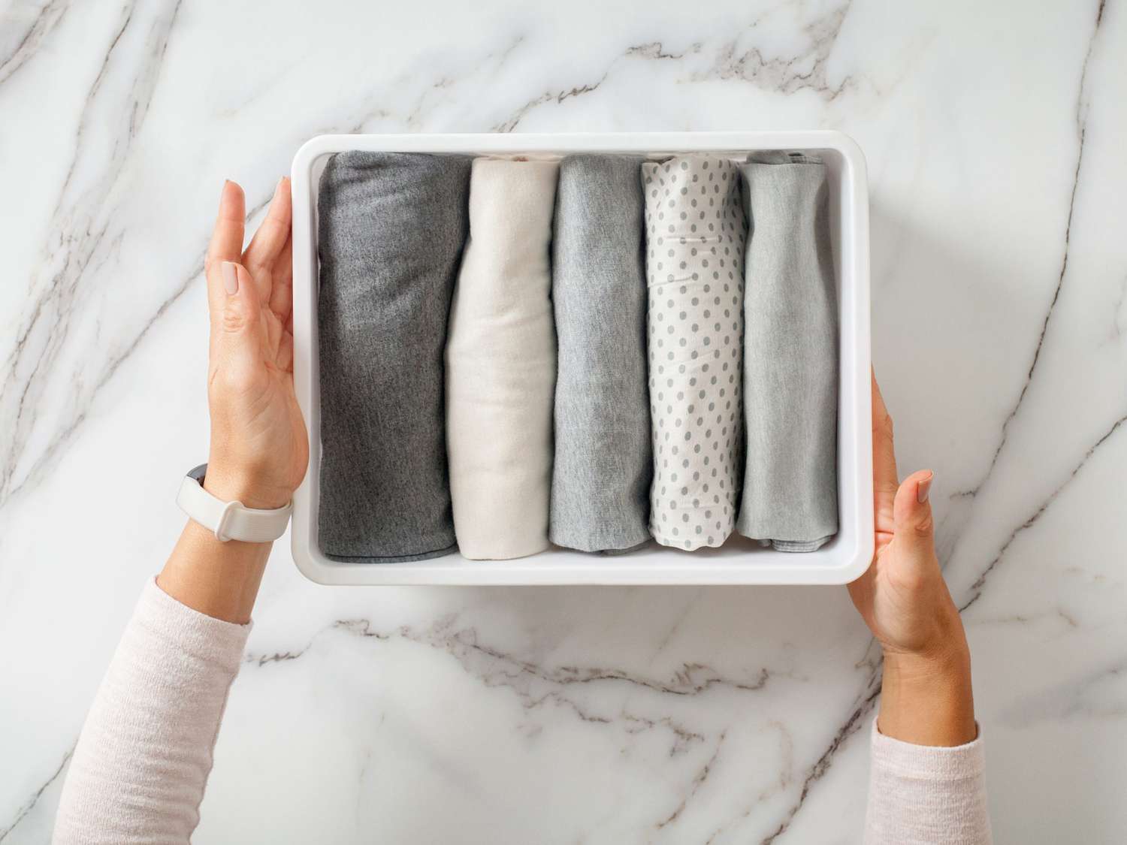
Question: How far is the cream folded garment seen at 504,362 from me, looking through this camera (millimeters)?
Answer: Depth: 665 mm.

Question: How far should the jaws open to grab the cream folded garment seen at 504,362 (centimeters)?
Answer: Maybe 6.3 cm.

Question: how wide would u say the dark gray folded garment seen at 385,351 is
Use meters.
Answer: 0.068 m

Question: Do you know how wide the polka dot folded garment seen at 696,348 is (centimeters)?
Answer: Looks like 5.2 cm.

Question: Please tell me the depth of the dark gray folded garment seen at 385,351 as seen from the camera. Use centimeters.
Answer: I'd estimate 65.8 cm.

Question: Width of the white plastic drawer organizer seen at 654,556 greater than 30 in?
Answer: No.

